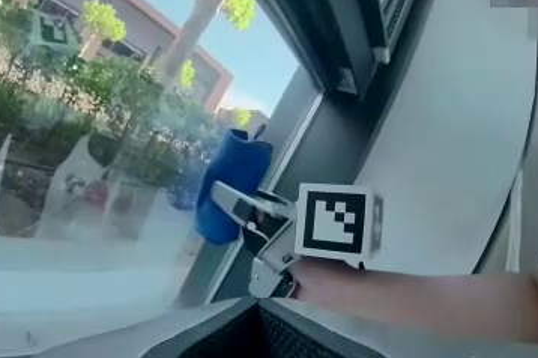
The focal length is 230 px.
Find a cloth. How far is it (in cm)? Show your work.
Position in the image: (232, 181)
Edges: (206, 239), (251, 137)
Apparent size = sqrt((251 - 206)^2 + (239 - 137)^2) = 111 px
Physical size: about 13.8 cm
Distance = focal length * physical size / apparent size = 230 * 13.8 / 111 = 28.6 cm
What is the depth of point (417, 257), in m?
0.340
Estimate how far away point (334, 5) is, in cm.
21.3
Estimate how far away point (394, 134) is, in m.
0.387
